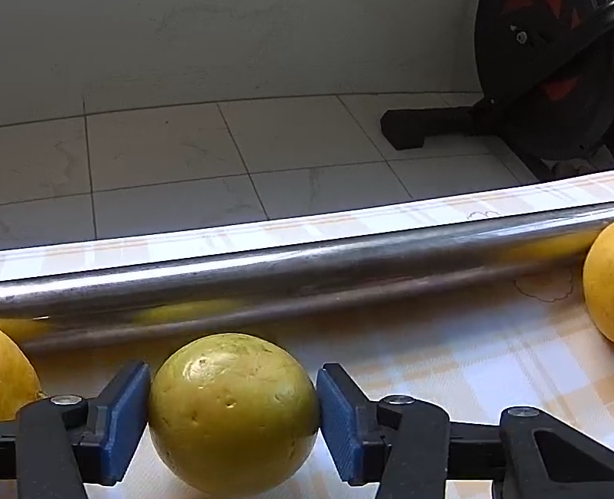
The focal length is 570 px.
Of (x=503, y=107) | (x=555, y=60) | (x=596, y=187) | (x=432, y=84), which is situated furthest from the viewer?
(x=432, y=84)

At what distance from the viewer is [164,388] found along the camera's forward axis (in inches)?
5.27

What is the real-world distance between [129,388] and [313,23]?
120.7 cm

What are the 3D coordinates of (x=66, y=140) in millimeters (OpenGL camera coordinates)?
(-494, 227, -1100)

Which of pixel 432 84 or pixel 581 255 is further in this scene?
pixel 432 84

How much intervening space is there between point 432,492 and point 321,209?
3.242 ft

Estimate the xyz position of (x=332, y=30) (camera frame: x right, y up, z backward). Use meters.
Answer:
(0.066, 0.493, -1.232)

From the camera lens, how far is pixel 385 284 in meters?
0.23

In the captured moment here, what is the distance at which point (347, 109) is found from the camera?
131.9 cm

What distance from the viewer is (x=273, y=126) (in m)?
1.23

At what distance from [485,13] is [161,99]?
0.76 meters

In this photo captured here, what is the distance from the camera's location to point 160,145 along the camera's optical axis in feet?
3.70

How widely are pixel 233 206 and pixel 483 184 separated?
0.54 meters

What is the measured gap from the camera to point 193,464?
0.426 ft

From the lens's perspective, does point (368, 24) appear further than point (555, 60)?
Yes

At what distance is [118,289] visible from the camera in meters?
0.19

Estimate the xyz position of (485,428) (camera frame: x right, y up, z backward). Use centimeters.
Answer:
(3.5, -3.5, -10.4)

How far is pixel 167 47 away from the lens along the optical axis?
44.65 inches

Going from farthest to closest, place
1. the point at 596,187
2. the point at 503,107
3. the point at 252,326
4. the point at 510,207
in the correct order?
the point at 503,107, the point at 596,187, the point at 510,207, the point at 252,326

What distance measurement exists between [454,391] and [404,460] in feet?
0.43

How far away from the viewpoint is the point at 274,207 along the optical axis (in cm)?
104.2

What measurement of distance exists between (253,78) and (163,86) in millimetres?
206

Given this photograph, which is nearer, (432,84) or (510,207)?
(510,207)
